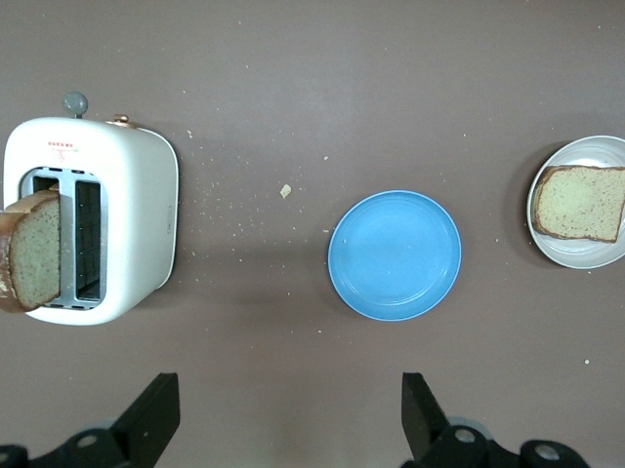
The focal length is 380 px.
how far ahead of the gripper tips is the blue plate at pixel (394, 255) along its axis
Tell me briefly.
0.413 m in the pointing direction.
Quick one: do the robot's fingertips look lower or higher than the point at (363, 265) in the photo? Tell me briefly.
In the photo, the robot's fingertips appear lower than the point at (363, 265).
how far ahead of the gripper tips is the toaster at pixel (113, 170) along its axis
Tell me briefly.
0.229 m in the pointing direction.
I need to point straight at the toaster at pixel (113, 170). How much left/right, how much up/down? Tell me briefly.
I'd say 0.196 m left and 0.112 m up.
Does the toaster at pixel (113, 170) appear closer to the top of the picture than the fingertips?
Yes.
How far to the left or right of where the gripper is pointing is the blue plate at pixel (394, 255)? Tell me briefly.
My estimate is 0.129 m right.
